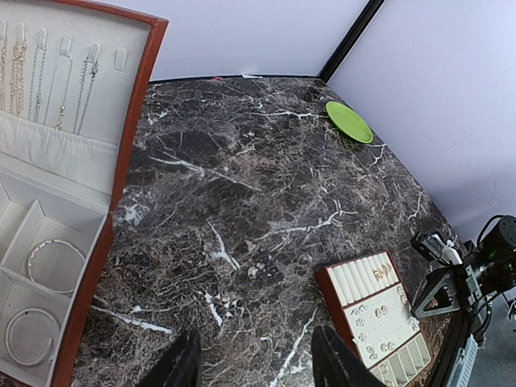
Measured sideways from the fingers, the position of the box seen at (77, 58) is 14 cm to the left.
The gripper's vertical error to the box seen at (77, 58), expressed in its own frame, is 12 cm up.
Moving straight along its axis, the tool tip reaches the level of the box seen at (77, 58) after 13 cm.
